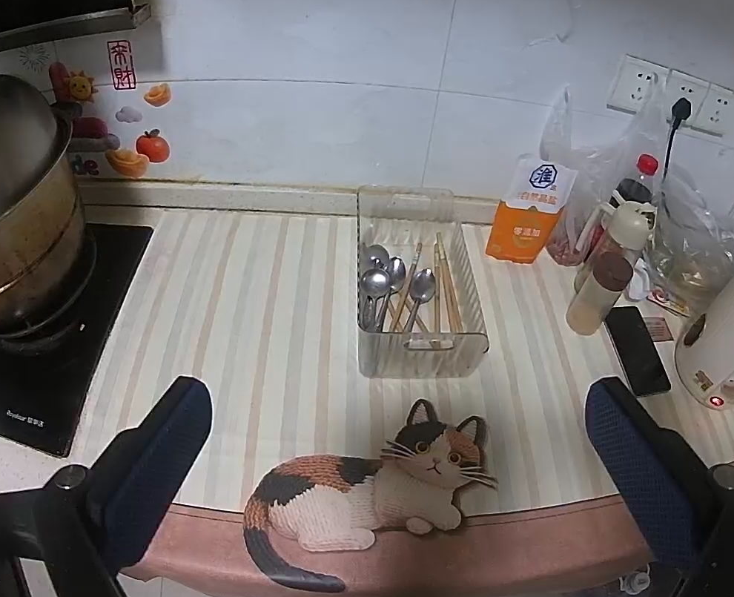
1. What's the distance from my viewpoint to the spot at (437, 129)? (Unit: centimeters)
63.0
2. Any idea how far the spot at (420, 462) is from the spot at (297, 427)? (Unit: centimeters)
14.6
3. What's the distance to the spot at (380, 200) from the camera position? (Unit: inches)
28.2
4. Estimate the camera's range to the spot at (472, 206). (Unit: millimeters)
729
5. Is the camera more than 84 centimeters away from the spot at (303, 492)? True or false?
False
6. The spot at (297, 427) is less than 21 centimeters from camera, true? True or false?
False
